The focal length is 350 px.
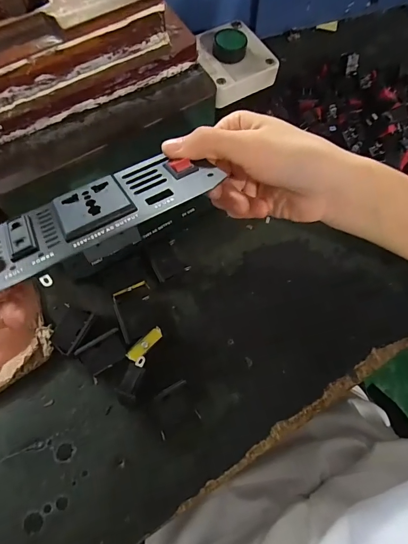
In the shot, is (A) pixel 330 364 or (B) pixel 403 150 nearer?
(A) pixel 330 364

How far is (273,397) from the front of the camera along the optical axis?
0.872ft

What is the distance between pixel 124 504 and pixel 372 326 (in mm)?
225

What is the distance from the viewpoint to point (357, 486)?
1.006 ft

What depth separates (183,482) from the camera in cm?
24.4

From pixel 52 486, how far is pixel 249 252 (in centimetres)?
22.8

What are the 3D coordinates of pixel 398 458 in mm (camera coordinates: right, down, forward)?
(175, 168, 320)

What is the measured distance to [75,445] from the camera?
0.253 m

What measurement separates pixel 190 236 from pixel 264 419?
0.517 feet

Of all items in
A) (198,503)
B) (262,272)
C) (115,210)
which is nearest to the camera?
(115,210)

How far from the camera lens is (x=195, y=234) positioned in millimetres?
309

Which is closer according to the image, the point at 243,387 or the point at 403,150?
the point at 243,387

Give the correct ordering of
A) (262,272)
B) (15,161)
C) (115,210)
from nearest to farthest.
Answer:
(115,210), (15,161), (262,272)

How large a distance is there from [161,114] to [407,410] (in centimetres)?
101.0

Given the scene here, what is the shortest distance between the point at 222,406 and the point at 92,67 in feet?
0.869

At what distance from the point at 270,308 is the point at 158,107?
182 millimetres

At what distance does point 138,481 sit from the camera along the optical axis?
245 mm

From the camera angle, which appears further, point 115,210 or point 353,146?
point 353,146

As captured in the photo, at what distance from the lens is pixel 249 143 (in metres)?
0.205

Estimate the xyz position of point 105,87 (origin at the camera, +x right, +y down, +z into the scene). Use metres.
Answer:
(-0.073, -0.138, 0.265)

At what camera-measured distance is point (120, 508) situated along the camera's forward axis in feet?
0.785

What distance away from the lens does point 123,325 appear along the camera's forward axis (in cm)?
27.1

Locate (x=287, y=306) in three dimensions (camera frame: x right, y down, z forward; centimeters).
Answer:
(6.9, 2.8, 29.2)
